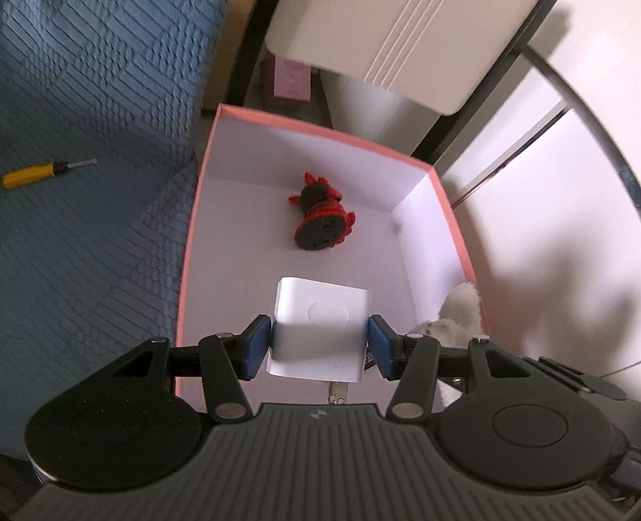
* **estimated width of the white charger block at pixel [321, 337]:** 0.045 metres
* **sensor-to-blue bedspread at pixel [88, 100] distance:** 0.231 metres
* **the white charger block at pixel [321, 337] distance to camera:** 0.138 metres
